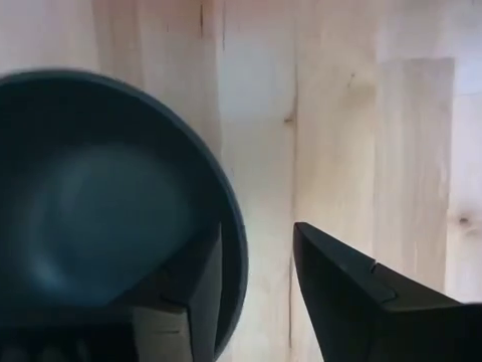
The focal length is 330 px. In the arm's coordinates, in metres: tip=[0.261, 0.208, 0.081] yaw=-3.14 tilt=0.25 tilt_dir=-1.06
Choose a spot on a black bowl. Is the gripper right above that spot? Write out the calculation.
Black bowl: at (71, 184)
Where the gripper would land: (269, 188)
Gap right in the image ≈ -0.111 m
Gap up in the image ≈ 0.004 m
Image right, in the arm's axes = (cos(yaw), sin(yaw)) = (cos(-3.14), sin(-3.14)) = (-1.000, -0.002)
Image up, in the arm's axes = (-sin(yaw), cos(yaw)) = (0.002, -1.000)
Move = gap right × image right + gap up × image up = -0.111 × (-1.000, -0.002) + 0.004 × (0.002, -1.000) = (0.111, -0.004) m
Goal = tip + move = (0.261, 0.208) + (0.111, -0.004) = (0.372, 0.204) m
Distance to move = √(0.111² + (-0.004)²) = 0.111 m
Lined up (within 0.02 m)? 0.111 ≥ 0.02, so no
